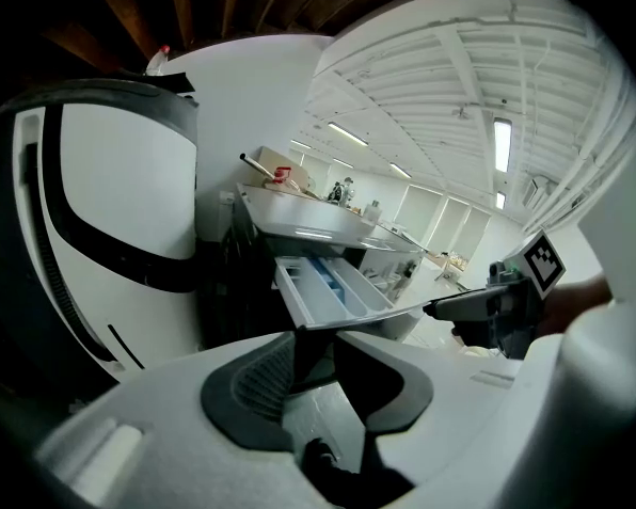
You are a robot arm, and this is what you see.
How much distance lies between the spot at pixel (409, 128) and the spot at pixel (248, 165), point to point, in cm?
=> The distance is about 323.1 centimeters.
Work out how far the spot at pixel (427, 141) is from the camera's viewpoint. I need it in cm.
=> About 264.8 centimeters.
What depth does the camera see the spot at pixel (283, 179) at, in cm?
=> Roughly 97.0 centimeters from the viewpoint.
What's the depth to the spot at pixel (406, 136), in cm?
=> About 283.1 centimeters.
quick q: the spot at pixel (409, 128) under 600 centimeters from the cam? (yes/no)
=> yes
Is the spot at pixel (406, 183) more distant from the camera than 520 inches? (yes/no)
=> no
